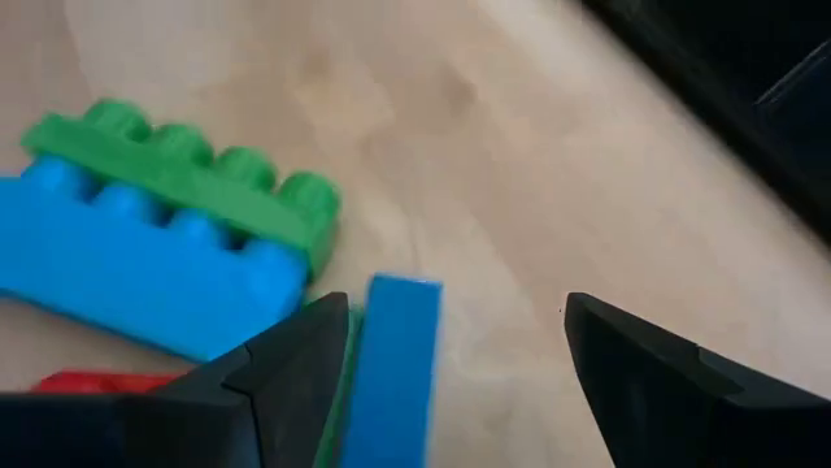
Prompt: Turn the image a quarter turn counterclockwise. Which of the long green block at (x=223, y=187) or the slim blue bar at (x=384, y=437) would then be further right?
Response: the slim blue bar

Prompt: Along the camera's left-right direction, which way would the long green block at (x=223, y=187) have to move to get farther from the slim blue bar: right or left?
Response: left

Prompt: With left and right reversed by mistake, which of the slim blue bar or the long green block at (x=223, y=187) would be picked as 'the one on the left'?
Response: the slim blue bar

